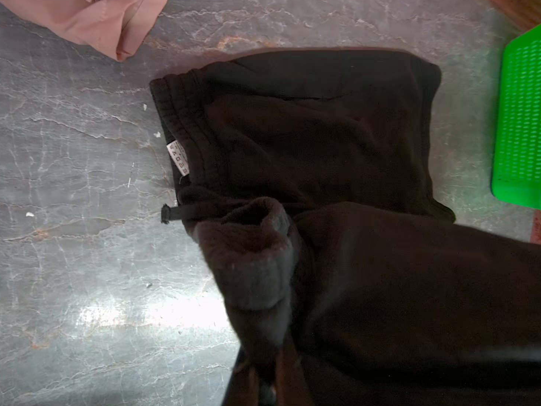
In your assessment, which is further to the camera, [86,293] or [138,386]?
[138,386]

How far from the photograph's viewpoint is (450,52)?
0.461 meters

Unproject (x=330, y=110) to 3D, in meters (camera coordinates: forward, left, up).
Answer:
(0.337, -0.081, 0.117)

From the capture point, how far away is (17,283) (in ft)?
0.754

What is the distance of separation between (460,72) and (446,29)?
0.078m

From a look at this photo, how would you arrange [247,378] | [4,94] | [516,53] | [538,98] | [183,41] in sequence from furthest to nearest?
[516,53]
[538,98]
[183,41]
[4,94]
[247,378]

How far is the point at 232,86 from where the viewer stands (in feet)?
0.919

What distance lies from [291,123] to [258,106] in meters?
0.045

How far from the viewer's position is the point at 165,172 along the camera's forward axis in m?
0.276

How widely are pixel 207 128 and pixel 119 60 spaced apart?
104 mm

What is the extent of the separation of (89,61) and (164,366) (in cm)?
31.7

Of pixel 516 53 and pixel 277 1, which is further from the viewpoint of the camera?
pixel 516 53

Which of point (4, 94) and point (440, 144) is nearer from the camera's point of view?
point (4, 94)

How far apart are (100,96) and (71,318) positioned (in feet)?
0.693

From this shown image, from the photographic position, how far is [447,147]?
0.475 metres

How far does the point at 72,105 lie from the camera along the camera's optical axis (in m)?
0.238

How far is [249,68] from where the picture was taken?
292 mm

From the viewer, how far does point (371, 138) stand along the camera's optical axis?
1.186ft

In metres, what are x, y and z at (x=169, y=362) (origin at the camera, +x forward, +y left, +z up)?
(0.292, 0.118, -0.173)

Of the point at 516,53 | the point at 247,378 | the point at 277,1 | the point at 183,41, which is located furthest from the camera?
the point at 516,53

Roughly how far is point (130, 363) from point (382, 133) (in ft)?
1.402

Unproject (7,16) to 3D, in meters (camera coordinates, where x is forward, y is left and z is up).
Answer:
(0.214, 0.235, 0.156)

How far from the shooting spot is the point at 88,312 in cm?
25.5
